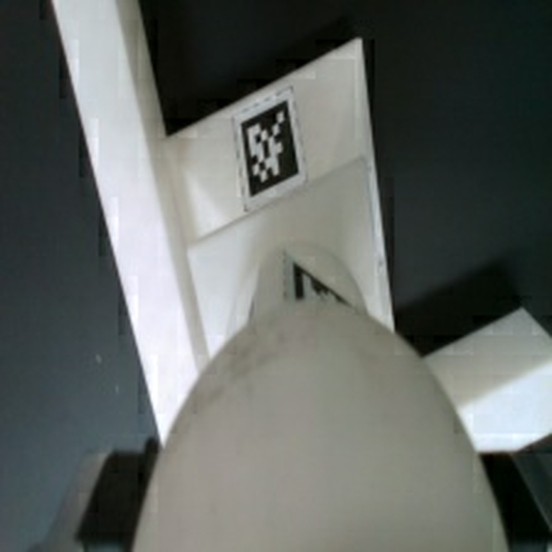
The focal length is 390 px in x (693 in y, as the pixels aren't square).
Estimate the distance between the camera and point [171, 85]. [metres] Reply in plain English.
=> About 0.169 meters.
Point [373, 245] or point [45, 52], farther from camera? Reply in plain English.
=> Farther: point [45, 52]
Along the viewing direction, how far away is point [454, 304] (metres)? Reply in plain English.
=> Point [454, 304] sits about 0.195 meters away.
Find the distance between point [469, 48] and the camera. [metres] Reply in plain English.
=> Roughly 0.174 meters from the viewpoint.
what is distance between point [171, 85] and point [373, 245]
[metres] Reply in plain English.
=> Approximately 0.099 meters.
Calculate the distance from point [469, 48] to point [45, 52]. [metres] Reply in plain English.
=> Straight line: 0.183 meters.
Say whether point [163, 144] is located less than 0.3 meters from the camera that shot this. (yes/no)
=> yes
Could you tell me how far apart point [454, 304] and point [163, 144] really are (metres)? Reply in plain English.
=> That's roughly 0.145 meters.
